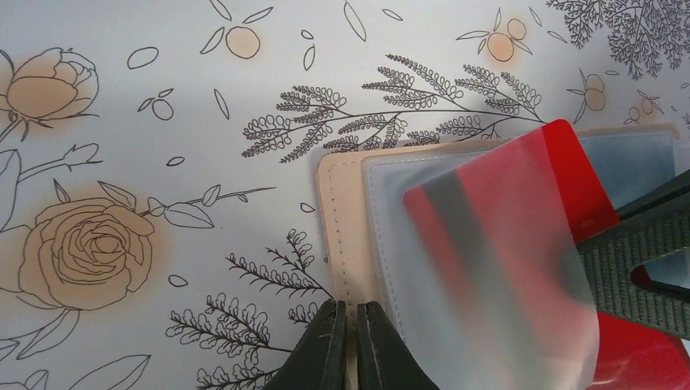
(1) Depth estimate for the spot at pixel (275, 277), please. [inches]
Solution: About 3.7 inches
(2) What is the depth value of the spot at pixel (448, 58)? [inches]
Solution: About 4.6 inches
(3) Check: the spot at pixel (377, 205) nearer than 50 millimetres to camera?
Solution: No
